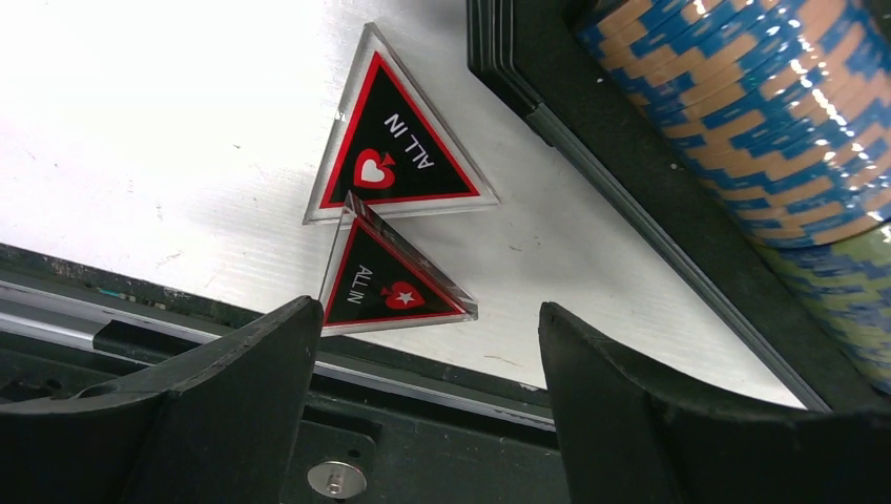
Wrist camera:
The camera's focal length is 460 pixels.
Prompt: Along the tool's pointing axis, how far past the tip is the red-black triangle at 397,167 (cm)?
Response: 4.2 cm

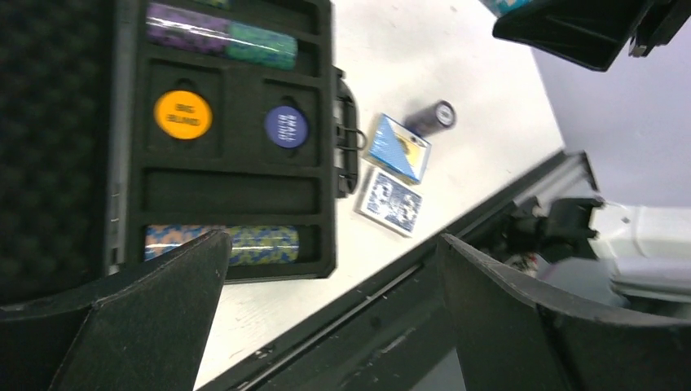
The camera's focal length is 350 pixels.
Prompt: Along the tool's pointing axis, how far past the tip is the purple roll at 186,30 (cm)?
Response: 24.4 cm

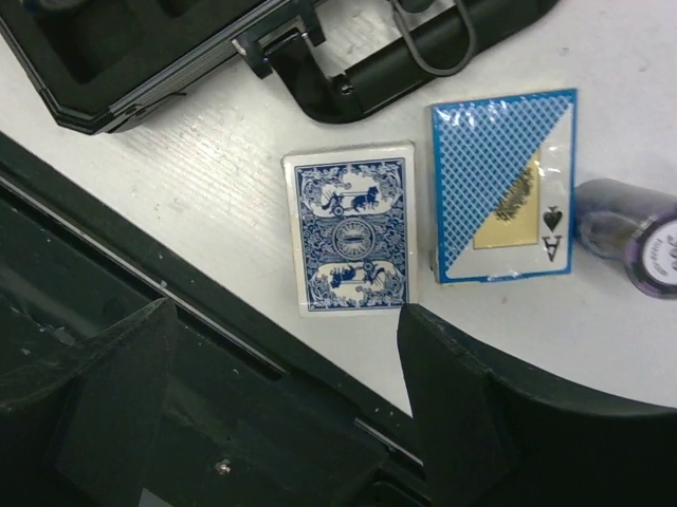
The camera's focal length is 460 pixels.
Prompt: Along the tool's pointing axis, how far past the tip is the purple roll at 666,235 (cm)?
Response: 3.5 cm

